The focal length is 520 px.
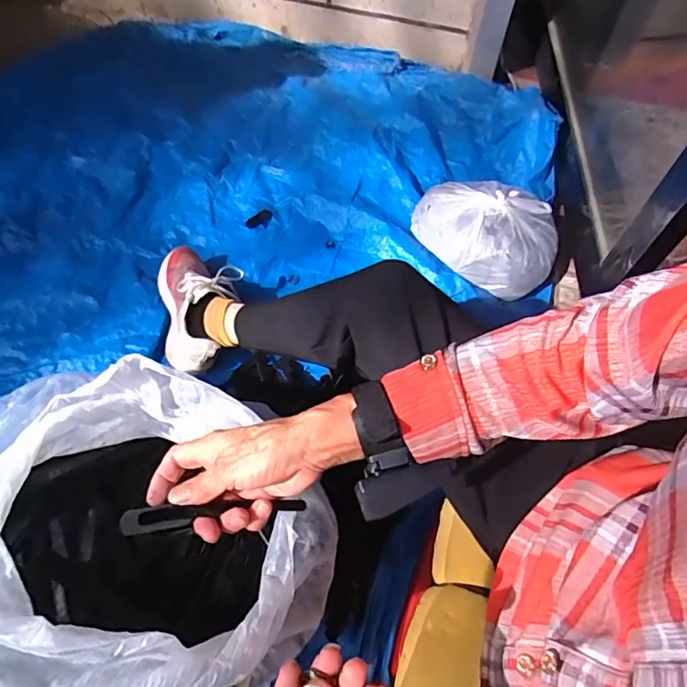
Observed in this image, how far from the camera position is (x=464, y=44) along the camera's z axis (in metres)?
1.265

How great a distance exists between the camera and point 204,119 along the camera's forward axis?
3.943 ft

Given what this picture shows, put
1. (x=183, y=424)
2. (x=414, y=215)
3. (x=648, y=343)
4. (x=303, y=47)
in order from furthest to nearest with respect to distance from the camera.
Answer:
(x=303, y=47) → (x=414, y=215) → (x=183, y=424) → (x=648, y=343)

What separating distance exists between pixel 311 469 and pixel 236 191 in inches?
34.04

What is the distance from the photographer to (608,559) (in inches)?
13.21

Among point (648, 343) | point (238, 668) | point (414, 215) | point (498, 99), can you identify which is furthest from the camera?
point (498, 99)

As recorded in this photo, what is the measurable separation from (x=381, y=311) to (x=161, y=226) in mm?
660

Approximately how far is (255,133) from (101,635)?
1047 mm

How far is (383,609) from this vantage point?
2.296 ft

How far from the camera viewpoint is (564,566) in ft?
1.154

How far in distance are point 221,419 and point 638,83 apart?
1506 millimetres

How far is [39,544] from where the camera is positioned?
482mm

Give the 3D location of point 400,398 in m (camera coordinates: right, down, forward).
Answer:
(0.039, 0.038, 0.360)

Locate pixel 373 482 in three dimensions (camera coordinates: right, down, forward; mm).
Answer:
(22, 101, 378)

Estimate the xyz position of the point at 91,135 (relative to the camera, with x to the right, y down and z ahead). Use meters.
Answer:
(-0.560, -0.462, 1.156)

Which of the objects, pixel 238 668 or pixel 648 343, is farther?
pixel 238 668

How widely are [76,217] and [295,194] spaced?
462mm

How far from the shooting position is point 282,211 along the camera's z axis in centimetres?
108.2

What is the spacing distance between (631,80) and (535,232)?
2.566ft

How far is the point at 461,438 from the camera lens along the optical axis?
0.364 metres

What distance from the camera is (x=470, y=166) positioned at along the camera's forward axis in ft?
3.830

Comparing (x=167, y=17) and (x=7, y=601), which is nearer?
(x=7, y=601)

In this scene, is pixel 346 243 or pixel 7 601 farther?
pixel 346 243
